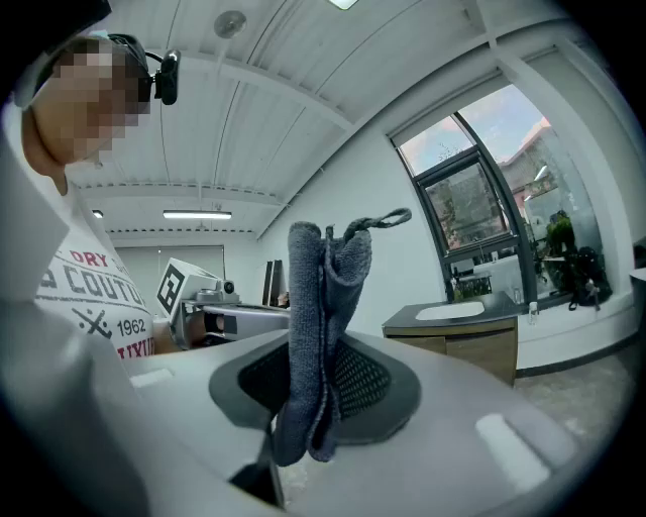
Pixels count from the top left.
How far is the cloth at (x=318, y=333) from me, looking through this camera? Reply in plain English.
It's roughly 0.08 m from the lens.
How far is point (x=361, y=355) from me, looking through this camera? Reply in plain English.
It's roughly 0.07 m from the lens.
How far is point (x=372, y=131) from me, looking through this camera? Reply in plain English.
It's roughly 1.57 m from the lens.
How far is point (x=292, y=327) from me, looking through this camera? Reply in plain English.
It's roughly 0.08 m from the lens.
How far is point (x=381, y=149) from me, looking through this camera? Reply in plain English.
It's roughly 1.54 m from the lens.
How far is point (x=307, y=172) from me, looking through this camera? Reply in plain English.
It's roughly 2.24 m from the lens.
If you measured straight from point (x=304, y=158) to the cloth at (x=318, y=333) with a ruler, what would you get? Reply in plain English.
Somewhere around 2.56 m.
